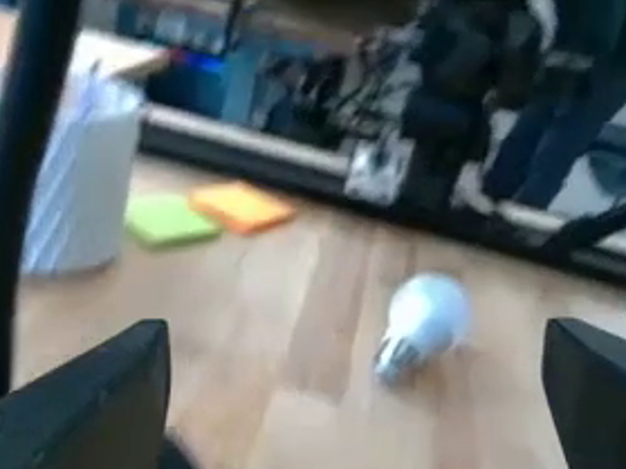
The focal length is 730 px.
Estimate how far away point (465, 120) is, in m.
0.69
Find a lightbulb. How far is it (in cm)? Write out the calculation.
Position in the image: (427, 317)
Opposite edges: (396, 293), (435, 356)
Apparent size = √((435 - 396)² + (356 - 293)²) = 74 px
Real size ≈ 5.3 cm
Depth = focal length × real size / apparent size = 730 × 5.3 / 74 = 52.3 cm
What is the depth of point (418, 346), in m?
0.49
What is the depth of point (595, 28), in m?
0.55
